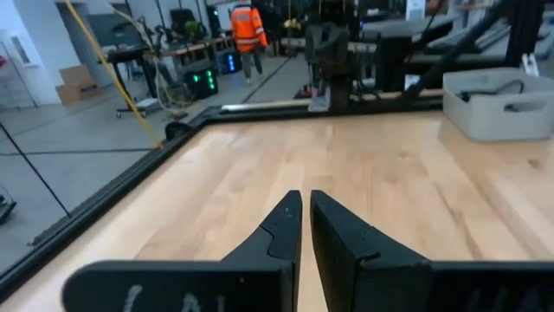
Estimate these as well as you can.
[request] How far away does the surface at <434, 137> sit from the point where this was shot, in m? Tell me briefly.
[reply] Estimated at 0.52 m.
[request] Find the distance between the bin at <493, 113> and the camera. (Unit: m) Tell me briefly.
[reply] 0.45 m, roughly.
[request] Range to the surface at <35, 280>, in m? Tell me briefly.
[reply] Roughly 0.33 m from the viewpoint.
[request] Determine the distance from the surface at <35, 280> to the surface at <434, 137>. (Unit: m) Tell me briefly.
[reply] Straight line: 0.64 m.
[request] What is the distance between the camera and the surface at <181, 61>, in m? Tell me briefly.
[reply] Roughly 4.46 m.
